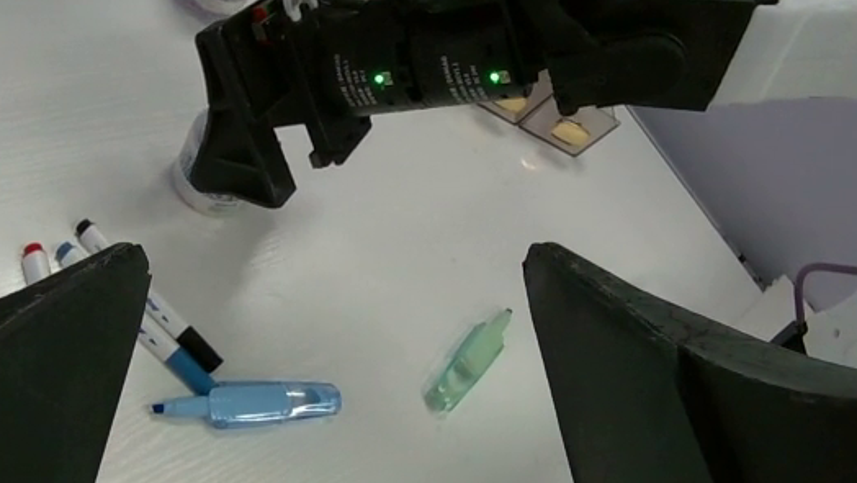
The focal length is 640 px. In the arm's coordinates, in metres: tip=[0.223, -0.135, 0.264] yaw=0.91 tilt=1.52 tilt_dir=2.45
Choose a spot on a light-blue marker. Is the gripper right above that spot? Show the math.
Light-blue marker: at (249, 405)
Spot straight below the gripper: (121, 472)
Gap right in the image ~ 0.064 m
Gap up in the image ~ 0.043 m
Image right, in the arm's axes = (cos(yaw), sin(yaw)) = (cos(0.91), sin(0.91)) = (0.614, 0.790)
Image up, in the arm's axes = (-sin(yaw), cos(yaw)) = (-0.790, 0.614)
Move = gap right * image right + gap up * image up = 0.064 * (0.614, 0.790) + 0.043 * (-0.790, 0.614) = (0.005, 0.077) m
Target = tip + move = (0.223, -0.135) + (0.005, 0.077) = (0.228, -0.058) m
Length of the move = sqrt(0.005**2 + 0.077**2) = 0.077 m
Lined up (within 0.02 m)? 0.077 >= 0.02, so no
